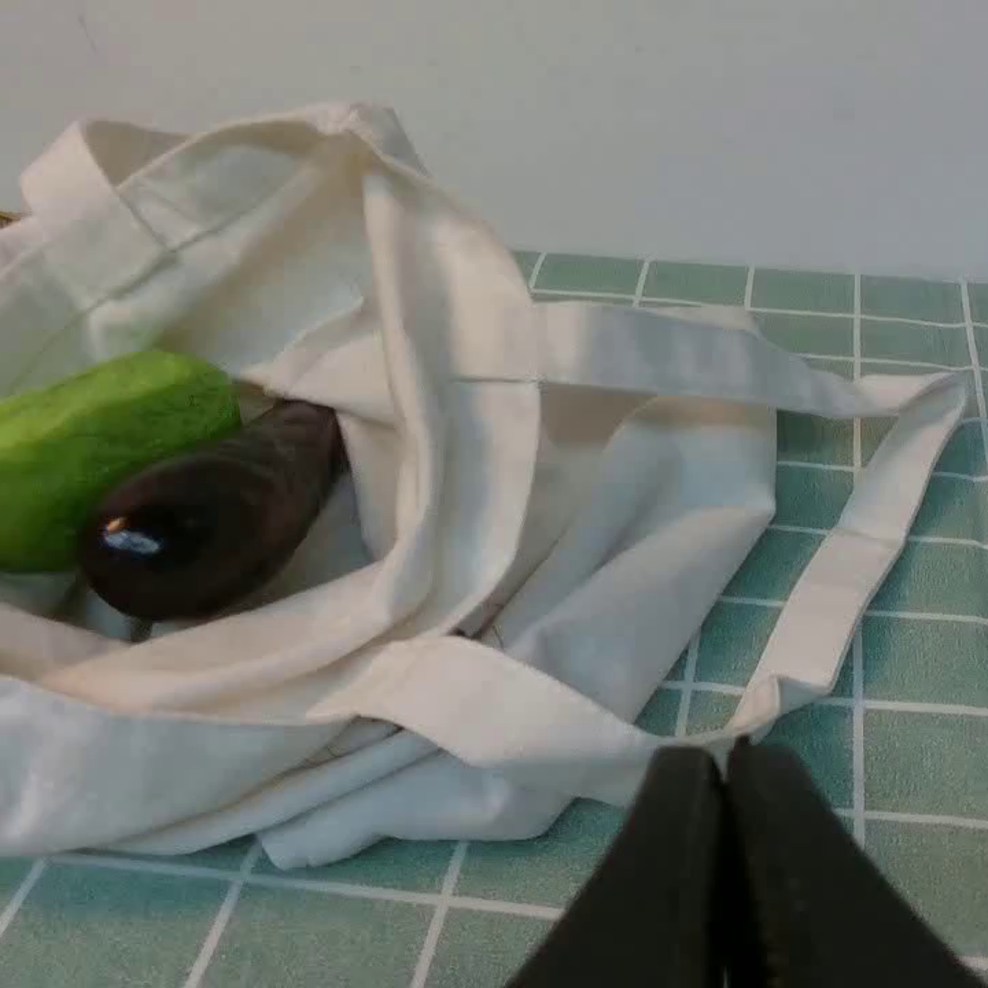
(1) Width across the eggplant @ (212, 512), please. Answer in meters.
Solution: Maybe 0.040 m.
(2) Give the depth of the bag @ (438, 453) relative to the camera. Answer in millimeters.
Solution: I'd say 326 mm.
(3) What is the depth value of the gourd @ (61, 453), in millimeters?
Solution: About 319 mm.
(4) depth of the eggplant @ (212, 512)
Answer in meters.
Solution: That's 0.315 m.
